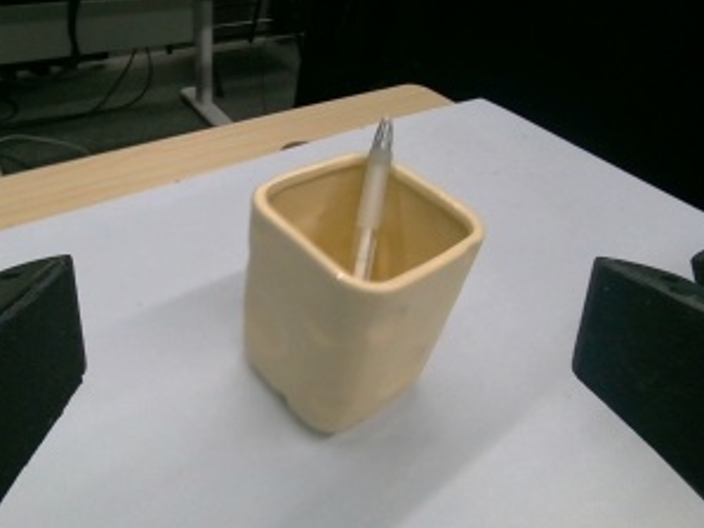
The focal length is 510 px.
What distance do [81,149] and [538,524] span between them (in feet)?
5.222

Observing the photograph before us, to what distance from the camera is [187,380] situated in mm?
267

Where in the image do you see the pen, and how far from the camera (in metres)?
(373, 199), 0.245 metres

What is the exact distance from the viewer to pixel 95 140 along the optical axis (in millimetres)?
1524

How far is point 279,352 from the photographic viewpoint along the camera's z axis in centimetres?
24.6

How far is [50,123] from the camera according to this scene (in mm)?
1543

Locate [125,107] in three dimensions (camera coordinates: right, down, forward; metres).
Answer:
(-0.785, -0.544, 1.698)

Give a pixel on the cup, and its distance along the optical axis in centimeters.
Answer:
(356, 291), 18.9 centimeters

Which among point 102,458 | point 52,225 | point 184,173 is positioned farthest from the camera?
point 184,173

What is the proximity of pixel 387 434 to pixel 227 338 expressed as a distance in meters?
0.105

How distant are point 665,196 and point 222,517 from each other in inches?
19.39

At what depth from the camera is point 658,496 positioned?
0.901ft

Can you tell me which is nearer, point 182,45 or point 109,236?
point 109,236

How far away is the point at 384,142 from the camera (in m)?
0.250

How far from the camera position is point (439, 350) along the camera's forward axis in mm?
319

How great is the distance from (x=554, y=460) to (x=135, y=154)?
1.331ft

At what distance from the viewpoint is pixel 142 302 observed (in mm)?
301

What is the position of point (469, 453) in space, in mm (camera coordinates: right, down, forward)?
(60, 98, 270)
